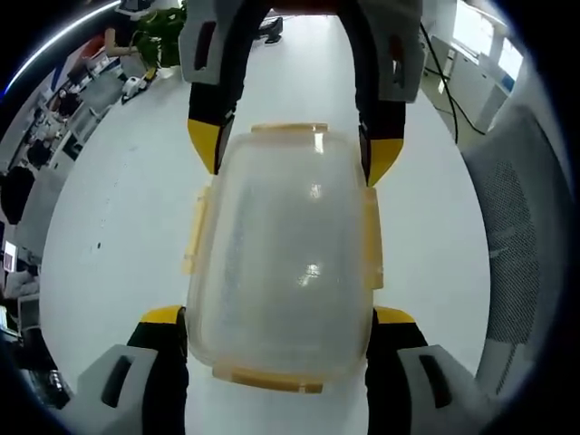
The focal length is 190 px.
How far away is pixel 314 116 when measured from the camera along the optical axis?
0.24 m

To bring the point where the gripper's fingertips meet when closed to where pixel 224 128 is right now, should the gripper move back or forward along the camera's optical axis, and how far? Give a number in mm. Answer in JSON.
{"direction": "back", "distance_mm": 28}

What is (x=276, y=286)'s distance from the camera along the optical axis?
0.13 meters

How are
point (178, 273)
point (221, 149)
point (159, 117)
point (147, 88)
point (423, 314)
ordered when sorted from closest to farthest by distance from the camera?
1. point (221, 149)
2. point (423, 314)
3. point (178, 273)
4. point (159, 117)
5. point (147, 88)

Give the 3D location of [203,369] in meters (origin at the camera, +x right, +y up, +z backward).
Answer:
(-0.083, -0.151, -0.136)

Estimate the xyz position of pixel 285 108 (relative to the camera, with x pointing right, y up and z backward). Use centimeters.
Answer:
(0.0, 16.9, -25.8)

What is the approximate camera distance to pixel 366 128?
8.6 cm

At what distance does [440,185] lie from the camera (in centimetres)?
18.0

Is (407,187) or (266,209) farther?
(407,187)

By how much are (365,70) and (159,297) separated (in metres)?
0.26

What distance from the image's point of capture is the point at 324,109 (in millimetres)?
248

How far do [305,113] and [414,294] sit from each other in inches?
10.42

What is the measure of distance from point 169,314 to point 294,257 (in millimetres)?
92

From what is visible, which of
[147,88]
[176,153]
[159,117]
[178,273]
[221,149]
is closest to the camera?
[221,149]

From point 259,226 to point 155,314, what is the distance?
98 mm

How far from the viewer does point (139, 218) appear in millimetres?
218

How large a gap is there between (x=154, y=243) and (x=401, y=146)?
0.864ft

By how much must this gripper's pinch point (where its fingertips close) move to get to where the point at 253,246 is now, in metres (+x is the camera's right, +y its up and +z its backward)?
(-0.022, 0.030, -0.017)

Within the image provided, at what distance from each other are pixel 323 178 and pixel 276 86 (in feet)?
0.84

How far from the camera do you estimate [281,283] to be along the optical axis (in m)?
0.13

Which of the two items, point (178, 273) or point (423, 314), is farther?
point (178, 273)

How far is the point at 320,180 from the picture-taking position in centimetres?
15.5

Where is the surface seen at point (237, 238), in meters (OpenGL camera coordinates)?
(-0.037, -0.015, -0.144)

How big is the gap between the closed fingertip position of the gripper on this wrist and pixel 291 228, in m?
0.05

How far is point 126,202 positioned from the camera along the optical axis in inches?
9.33

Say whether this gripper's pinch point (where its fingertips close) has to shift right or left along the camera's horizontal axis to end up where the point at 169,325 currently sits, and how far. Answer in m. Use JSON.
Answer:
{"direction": "left", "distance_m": 0.053}

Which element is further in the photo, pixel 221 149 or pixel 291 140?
pixel 291 140
